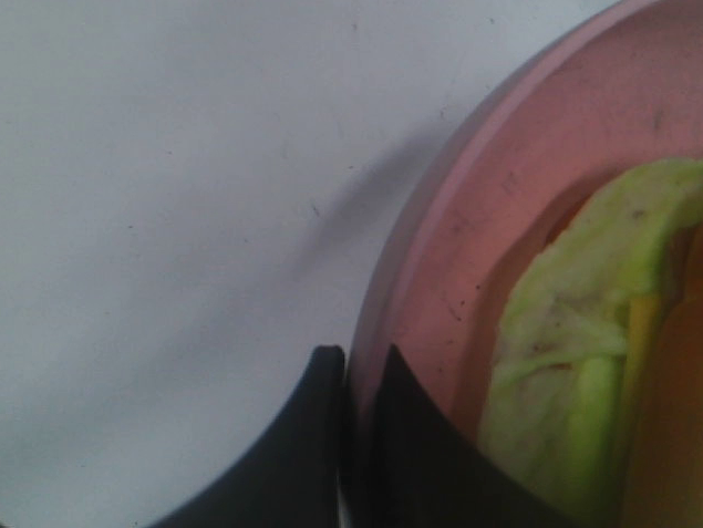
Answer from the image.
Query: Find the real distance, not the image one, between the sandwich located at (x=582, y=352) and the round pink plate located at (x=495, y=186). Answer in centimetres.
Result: About 4cm apart.
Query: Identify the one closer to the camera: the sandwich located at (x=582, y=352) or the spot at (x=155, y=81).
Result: The sandwich located at (x=582, y=352) is closer to the camera.
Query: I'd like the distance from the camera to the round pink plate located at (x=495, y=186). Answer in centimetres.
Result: Its depth is about 13cm.
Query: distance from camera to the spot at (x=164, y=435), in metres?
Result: Approximately 0.23m.
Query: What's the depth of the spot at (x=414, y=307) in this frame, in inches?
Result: The camera is 5in from the spot at (x=414, y=307).
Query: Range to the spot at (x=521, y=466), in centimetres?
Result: That's 12cm.
